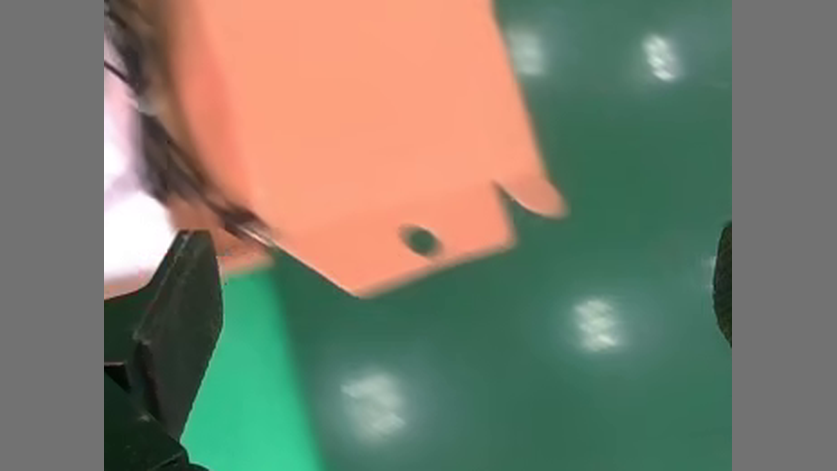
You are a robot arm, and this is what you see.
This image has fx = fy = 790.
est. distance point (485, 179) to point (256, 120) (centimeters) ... 14.2
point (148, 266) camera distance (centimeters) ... 41.6
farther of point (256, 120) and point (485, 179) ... point (485, 179)
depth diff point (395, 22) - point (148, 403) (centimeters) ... 34.5
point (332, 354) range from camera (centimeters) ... 48.9
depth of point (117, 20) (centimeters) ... 41.3
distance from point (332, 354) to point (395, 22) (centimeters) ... 20.4
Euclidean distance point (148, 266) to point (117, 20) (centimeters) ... 13.1
